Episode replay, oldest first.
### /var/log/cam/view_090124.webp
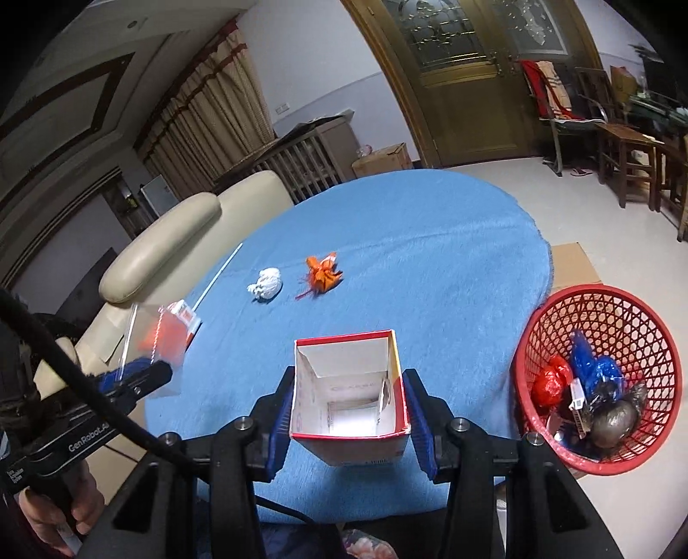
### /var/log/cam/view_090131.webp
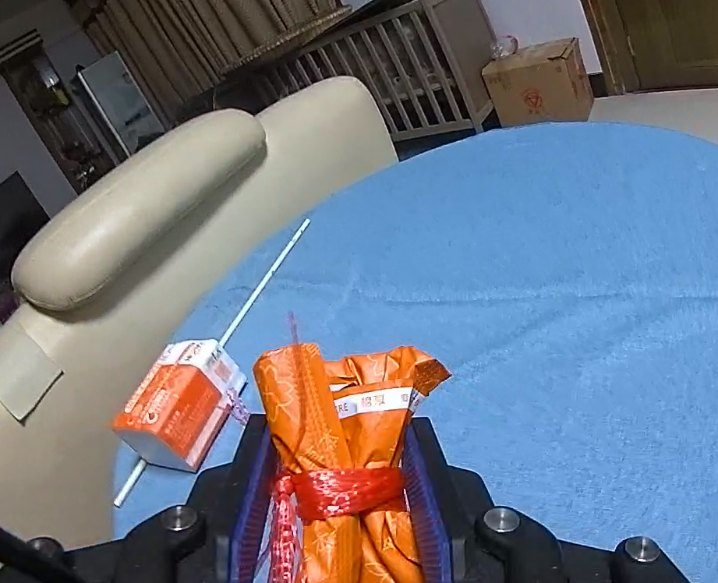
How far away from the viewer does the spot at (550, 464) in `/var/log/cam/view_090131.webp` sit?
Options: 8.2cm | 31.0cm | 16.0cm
31.0cm
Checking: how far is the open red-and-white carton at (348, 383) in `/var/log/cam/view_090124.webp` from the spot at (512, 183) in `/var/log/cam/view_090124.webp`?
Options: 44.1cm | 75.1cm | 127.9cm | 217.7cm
217.7cm
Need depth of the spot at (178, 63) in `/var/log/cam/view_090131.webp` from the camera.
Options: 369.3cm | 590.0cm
369.3cm
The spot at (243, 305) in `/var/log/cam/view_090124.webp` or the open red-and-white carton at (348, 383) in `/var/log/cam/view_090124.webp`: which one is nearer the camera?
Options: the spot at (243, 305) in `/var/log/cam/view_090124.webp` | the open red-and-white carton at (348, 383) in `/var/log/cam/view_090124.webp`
the open red-and-white carton at (348, 383) in `/var/log/cam/view_090124.webp`
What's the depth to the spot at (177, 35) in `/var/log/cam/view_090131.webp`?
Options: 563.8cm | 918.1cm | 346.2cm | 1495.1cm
346.2cm
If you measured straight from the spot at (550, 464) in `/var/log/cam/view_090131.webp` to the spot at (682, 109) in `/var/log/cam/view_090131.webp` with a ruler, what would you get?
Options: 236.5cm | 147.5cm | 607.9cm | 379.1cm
236.5cm
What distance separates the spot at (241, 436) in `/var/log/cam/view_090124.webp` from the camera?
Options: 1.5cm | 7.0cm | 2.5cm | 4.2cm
7.0cm
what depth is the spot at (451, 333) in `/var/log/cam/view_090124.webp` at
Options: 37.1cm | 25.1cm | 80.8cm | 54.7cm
25.1cm
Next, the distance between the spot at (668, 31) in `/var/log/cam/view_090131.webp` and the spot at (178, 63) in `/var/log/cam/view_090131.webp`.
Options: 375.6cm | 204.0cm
375.6cm
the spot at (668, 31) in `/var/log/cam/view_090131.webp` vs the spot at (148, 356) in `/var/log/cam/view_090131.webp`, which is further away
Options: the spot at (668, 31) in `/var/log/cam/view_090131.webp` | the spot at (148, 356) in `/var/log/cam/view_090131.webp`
the spot at (668, 31) in `/var/log/cam/view_090131.webp`
